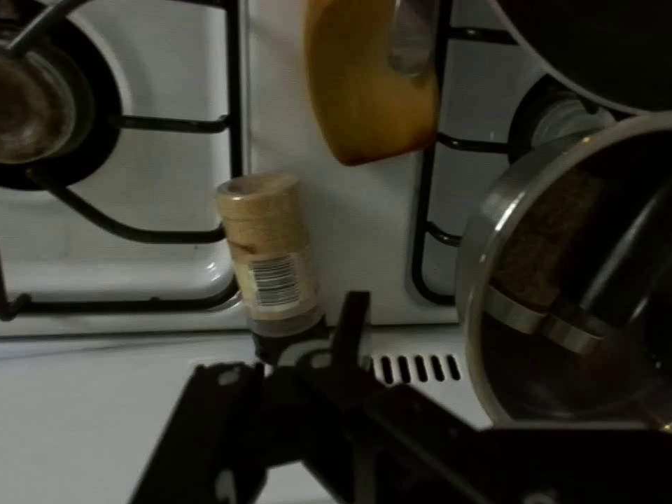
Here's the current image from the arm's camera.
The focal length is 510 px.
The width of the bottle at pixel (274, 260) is 4.1 cm.
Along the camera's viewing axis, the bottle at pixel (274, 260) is 26.6 cm out.
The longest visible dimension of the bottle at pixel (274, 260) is 9.1 cm.
